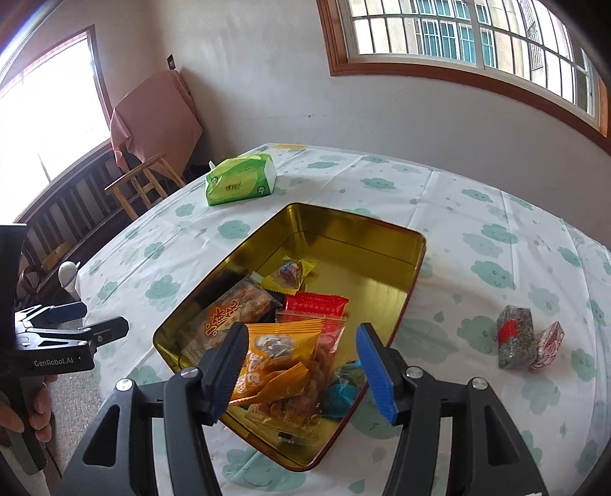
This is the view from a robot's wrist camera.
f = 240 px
I'm checking: the point at (327,244) further than 100 mm from the camera?
A) No
B) Yes
B
Distance of the point at (158,372) from camera < 460 mm?
A) Yes
B) No
A
depth of the point at (293,381)
A) 259 mm
B) 63 mm
C) 128 mm
C
At what distance from the camera does the point at (154,123) appear?
A) 3249 mm
B) 719 mm
C) 1528 mm
D) 6907 mm
C
For this image, determine the depth of the point at (189,130).
A) 3320 mm
B) 1794 mm
B
For this photo, is the point at (265,151) or the point at (251,218) closer to the camera?
A) the point at (265,151)
B) the point at (251,218)
B
What distance separates the point at (251,218) from the point at (154,123)?
A) 352 mm
B) 2075 mm
C) 635 mm
D) 1148 mm
B
